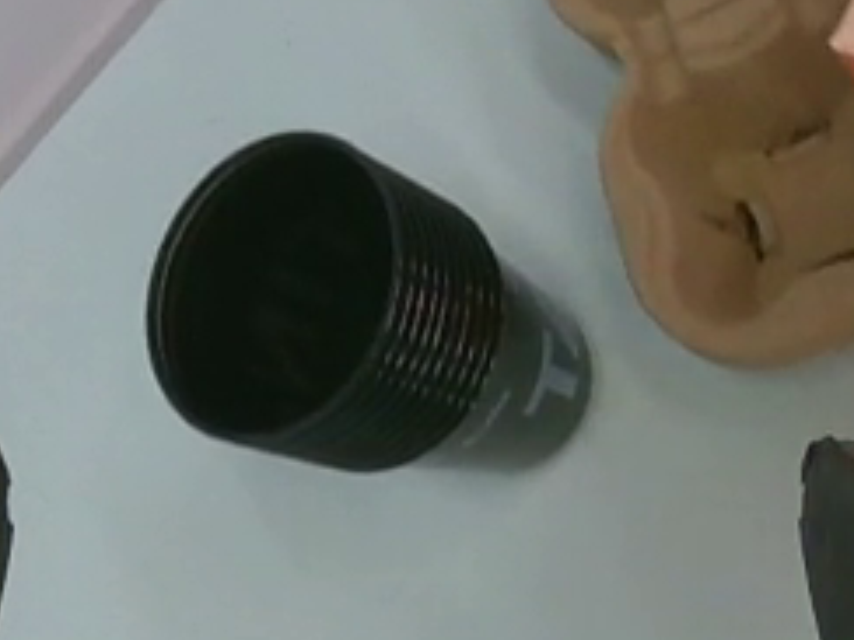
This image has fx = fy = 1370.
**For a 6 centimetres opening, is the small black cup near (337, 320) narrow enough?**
No

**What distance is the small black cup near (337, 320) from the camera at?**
Approx. 0.444 metres

